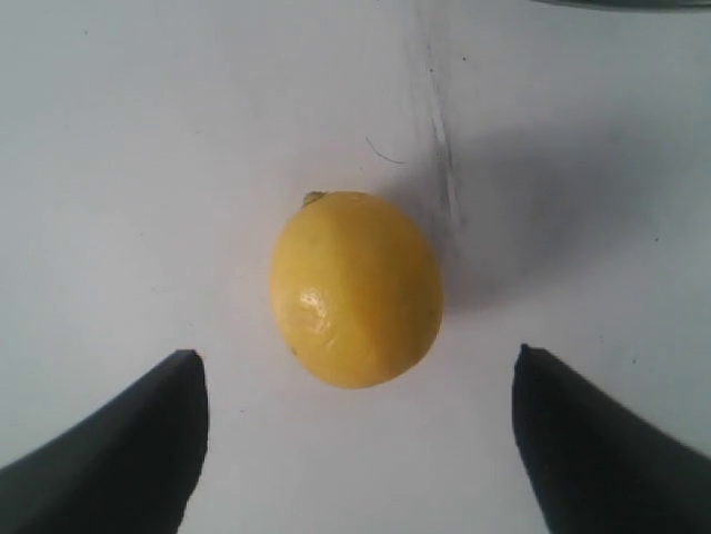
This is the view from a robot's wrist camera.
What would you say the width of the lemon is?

5.5cm.

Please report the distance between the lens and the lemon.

16.2cm.

